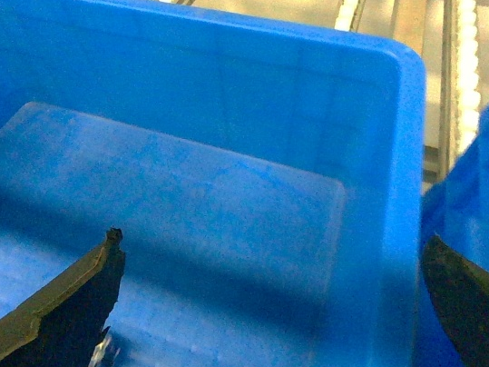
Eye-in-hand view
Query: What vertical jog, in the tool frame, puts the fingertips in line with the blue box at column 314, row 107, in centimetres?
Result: The TCP, moving up or down in gripper coordinates to center on the blue box at column 314, row 107, needs to go 3.2 centimetres down.
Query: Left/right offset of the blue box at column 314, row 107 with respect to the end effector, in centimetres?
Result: Roughly 4.7 centimetres to the right for the blue box at column 314, row 107.
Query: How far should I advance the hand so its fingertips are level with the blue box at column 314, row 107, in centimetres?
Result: Around 19.8 centimetres to go.
